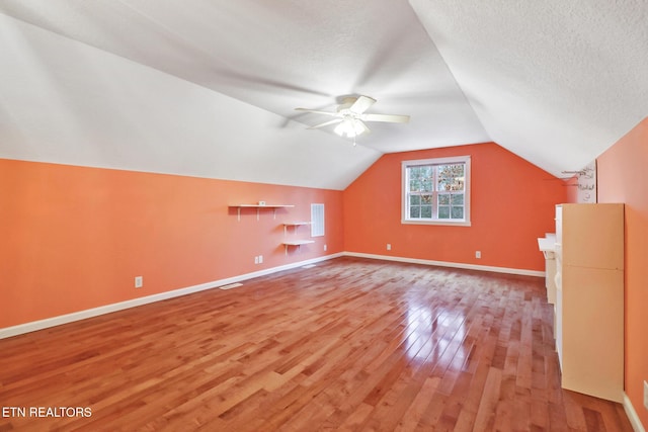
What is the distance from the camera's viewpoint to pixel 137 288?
12.3ft

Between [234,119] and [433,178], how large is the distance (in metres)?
4.40

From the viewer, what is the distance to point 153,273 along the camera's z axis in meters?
3.91

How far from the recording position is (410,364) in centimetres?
234

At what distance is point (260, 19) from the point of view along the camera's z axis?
6.22 feet

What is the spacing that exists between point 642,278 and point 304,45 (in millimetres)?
2640

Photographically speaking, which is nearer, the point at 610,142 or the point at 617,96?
the point at 617,96

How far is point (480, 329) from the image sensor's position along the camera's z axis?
9.83 feet

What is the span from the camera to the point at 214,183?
15.1 feet

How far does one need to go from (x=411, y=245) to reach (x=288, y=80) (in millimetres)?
4762

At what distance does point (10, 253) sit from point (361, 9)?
3.94 m

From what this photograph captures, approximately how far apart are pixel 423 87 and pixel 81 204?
13.5 feet

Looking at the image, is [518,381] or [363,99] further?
[363,99]

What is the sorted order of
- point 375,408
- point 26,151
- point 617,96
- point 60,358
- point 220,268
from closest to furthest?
1. point 617,96
2. point 375,408
3. point 60,358
4. point 26,151
5. point 220,268

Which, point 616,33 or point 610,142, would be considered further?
point 610,142

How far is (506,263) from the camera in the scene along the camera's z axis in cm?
541

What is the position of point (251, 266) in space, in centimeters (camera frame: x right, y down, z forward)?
(-133, 93, 522)

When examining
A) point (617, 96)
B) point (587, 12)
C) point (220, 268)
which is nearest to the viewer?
point (587, 12)

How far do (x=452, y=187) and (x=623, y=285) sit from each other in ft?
14.2

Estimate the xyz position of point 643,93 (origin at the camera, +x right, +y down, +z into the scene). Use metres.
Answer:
(1.46, -0.56, 1.29)

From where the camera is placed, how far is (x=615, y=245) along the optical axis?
6.29 feet

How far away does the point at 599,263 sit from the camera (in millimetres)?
1955

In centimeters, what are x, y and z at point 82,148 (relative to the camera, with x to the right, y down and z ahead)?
(-266, -75, 312)
